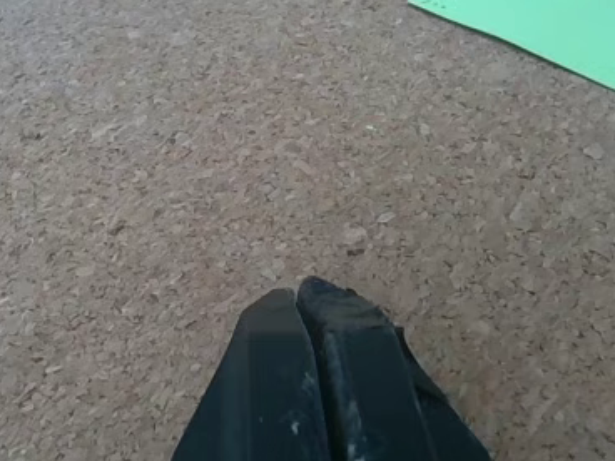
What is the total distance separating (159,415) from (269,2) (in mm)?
112

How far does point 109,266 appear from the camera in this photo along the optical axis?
0.381ft

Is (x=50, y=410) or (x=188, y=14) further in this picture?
(x=188, y=14)

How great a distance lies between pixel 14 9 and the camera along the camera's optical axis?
176 mm

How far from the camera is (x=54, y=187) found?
0.13 metres

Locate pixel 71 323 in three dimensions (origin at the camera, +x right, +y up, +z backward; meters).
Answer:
(-0.040, -0.016, -0.109)

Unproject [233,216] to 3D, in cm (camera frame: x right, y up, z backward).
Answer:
(-1.4, 0.3, -12.2)

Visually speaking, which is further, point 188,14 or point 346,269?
point 188,14

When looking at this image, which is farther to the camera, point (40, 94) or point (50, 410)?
point (40, 94)

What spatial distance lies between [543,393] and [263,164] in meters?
0.07

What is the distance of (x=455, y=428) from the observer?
0.239ft

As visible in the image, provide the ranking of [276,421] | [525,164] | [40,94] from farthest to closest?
[40,94] → [525,164] → [276,421]

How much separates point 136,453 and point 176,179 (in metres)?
0.06

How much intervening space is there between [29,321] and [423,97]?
89 mm

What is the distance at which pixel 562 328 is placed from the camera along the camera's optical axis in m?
0.10

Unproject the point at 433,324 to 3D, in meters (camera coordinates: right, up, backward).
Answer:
(0.020, -0.015, -0.105)

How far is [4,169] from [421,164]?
0.282 ft

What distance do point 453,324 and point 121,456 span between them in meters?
0.06

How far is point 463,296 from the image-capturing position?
0.356 ft

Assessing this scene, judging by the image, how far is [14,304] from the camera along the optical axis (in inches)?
4.41

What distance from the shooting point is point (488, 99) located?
139 mm

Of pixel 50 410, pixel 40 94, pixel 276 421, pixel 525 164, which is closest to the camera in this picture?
pixel 276 421

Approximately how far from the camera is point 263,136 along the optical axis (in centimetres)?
13.6
